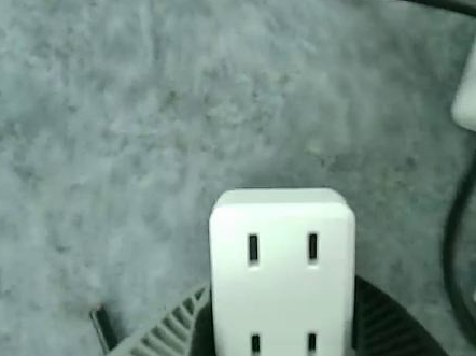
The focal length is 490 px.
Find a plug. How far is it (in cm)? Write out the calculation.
Pixel: (280, 242)
Edges: (213, 310), (352, 310)
Apparent size = 352 - 213 = 139 px
Physical size ≈ 3.1 cm
Distance from the camera = focal length * physical size / apparent size = 490 * 3.1 / 139 = 10.9 cm
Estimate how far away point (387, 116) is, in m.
0.137
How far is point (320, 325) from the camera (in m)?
0.109
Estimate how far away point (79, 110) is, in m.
0.127
